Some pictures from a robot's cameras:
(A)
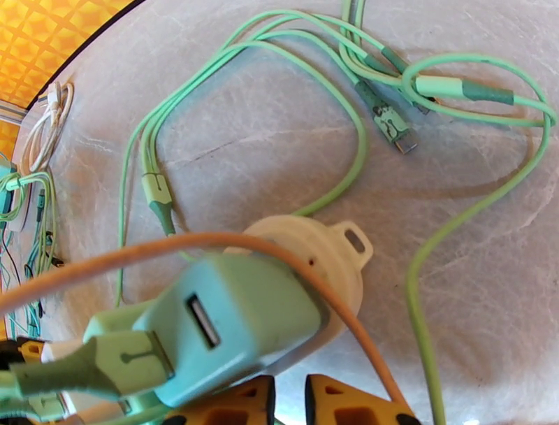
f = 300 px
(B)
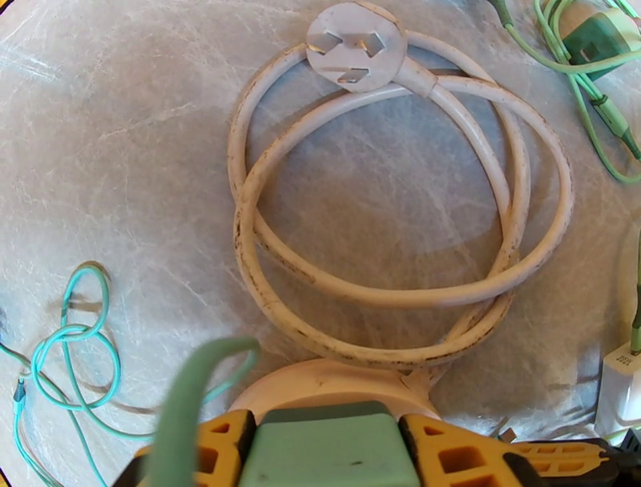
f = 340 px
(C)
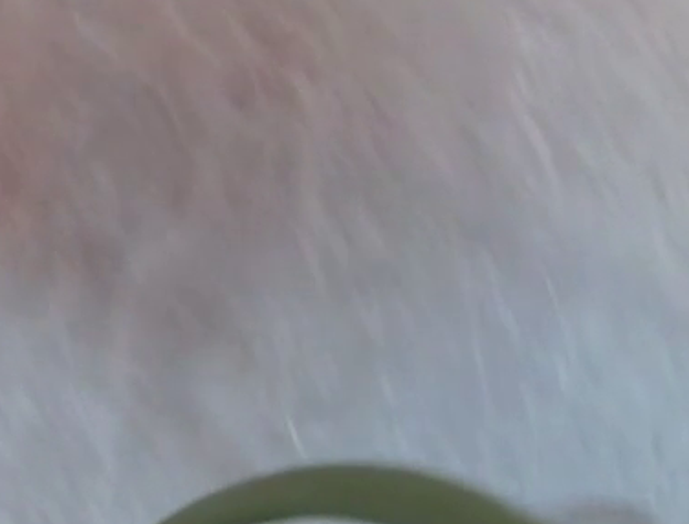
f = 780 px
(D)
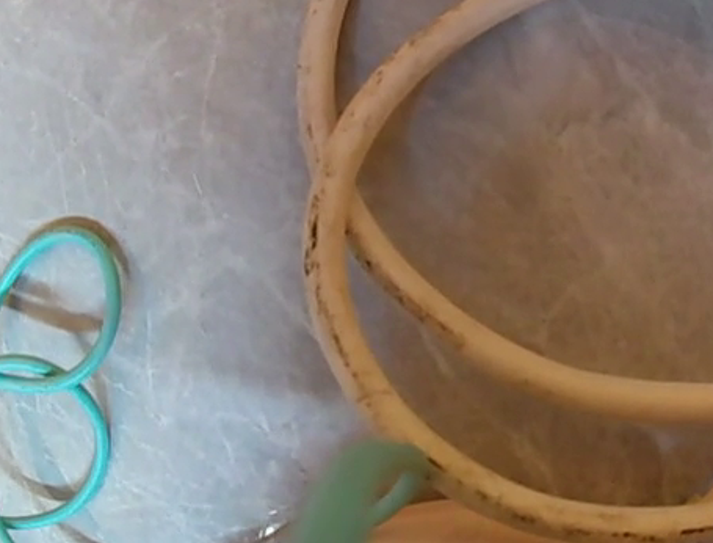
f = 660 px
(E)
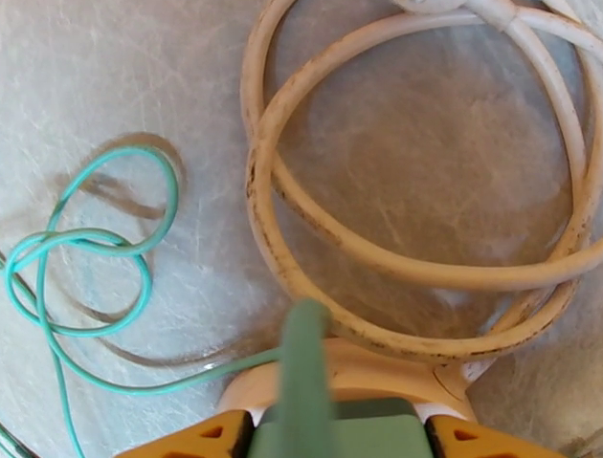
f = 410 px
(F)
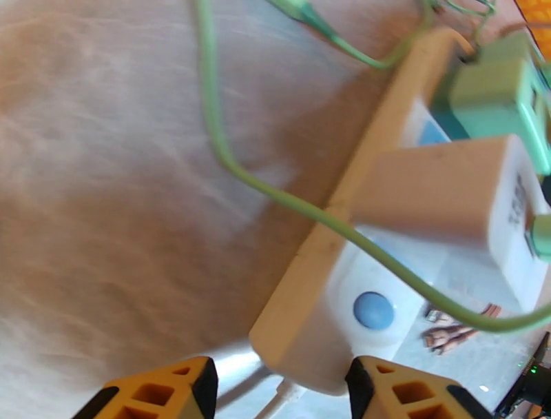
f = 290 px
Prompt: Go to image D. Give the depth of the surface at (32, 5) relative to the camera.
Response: 143mm

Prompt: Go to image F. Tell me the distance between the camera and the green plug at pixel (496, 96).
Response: 70mm

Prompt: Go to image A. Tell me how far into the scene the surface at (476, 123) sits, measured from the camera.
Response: 105mm

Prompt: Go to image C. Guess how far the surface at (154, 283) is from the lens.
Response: 184mm

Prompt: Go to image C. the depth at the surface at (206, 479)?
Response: 182mm

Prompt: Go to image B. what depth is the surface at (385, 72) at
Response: 109mm

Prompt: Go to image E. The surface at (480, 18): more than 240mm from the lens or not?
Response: no

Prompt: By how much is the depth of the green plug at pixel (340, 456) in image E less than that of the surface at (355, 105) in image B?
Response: 56mm

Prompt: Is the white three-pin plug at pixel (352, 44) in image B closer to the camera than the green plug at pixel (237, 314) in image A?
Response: no

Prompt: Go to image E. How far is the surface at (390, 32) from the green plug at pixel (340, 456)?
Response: 114mm

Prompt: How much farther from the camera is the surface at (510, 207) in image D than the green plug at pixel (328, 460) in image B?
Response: 56mm

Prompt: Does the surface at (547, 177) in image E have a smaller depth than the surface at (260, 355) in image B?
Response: yes

